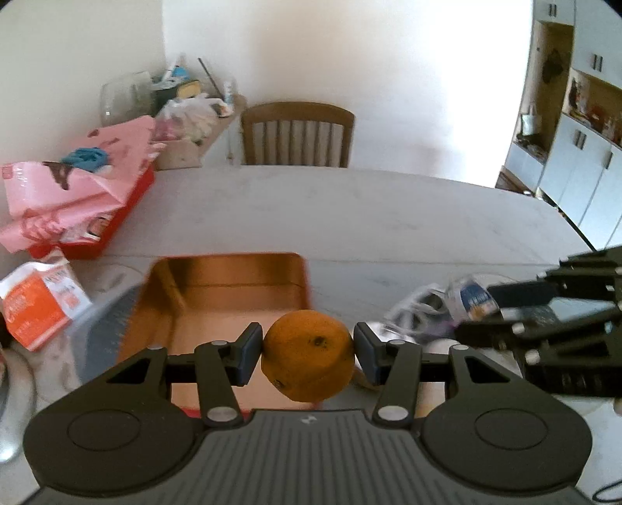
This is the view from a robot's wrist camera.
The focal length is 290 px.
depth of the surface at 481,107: 1040 mm
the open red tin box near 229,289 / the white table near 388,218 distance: 299 mm
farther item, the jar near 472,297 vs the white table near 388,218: the white table
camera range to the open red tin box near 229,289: 354 mm
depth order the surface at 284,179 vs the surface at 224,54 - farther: the surface at 224,54
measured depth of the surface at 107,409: 52 mm
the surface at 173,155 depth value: 616 mm
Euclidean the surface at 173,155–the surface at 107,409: 690 mm
